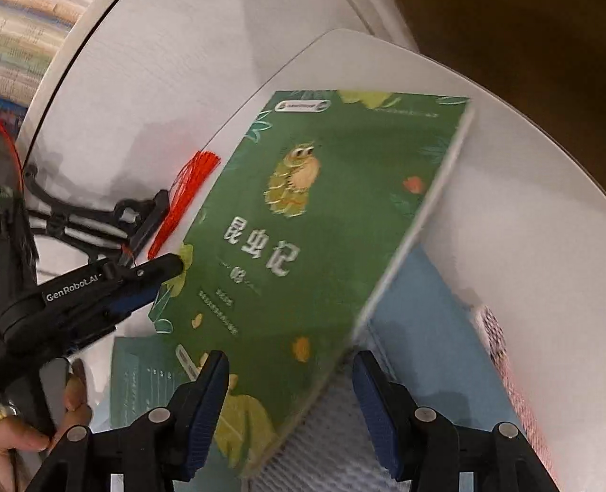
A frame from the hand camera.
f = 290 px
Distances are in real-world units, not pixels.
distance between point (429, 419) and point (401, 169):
10.0 cm.
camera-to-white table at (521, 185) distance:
9.6 cm.
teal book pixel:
(142, 384)
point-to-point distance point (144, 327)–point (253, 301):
14.0 cm.
